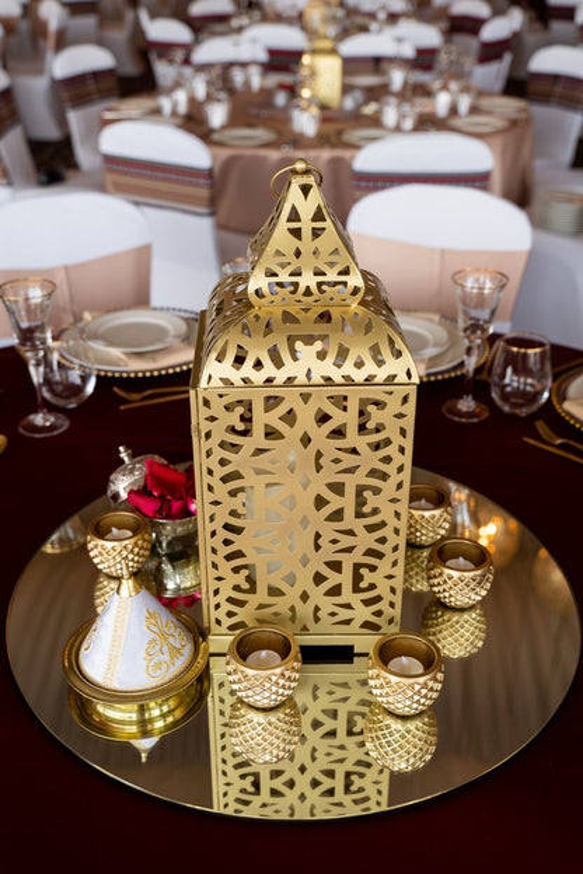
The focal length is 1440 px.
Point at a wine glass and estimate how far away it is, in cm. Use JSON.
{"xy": [474, 332], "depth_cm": 207.8}
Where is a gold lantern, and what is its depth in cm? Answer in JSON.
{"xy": [300, 437], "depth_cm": 154.2}
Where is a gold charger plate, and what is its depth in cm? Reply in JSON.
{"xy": [145, 359], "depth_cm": 217.2}
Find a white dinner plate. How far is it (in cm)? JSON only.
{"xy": [135, 329], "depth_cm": 226.9}
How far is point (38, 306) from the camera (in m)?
2.006
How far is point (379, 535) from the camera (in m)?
1.575
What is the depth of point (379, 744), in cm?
152.1
